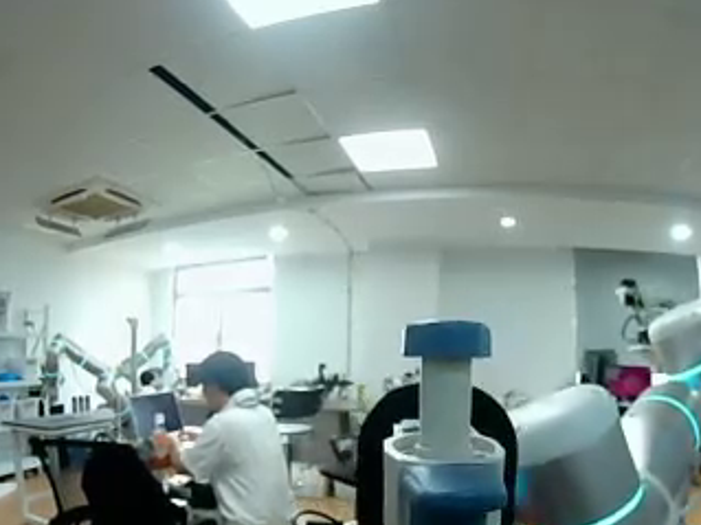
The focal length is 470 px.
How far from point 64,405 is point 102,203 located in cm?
217.1

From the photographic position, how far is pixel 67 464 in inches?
44.38

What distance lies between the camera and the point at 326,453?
2.702 m

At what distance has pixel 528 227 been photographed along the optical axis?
4.542 meters

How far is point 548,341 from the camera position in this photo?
4.877m

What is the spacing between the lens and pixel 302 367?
535.8 centimetres

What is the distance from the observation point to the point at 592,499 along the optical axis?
0.267 metres

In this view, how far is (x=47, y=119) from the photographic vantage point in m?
2.354

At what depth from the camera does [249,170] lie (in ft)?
11.759

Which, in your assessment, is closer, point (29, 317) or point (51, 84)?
point (51, 84)

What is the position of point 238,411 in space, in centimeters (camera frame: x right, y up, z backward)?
(-46.9, -59.5, -180.9)

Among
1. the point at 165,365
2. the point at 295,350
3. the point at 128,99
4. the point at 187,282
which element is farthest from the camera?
the point at 187,282

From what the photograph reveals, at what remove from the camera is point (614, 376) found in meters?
4.474

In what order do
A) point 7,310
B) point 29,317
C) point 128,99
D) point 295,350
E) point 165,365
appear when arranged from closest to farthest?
1. point 128,99
2. point 165,365
3. point 7,310
4. point 29,317
5. point 295,350

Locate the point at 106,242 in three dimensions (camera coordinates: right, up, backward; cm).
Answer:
(-260.2, 35.6, -456.0)

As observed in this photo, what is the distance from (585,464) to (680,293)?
581.5cm

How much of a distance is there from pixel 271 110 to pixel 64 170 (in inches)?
67.76

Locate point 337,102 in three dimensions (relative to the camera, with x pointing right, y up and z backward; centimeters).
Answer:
(-9.0, 96.2, -266.0)

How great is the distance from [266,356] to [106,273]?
94.39 inches

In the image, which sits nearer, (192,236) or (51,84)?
(51,84)

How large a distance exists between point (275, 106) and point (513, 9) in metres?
1.453

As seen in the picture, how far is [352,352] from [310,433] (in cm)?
271.2

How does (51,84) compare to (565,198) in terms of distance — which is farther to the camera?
(565,198)
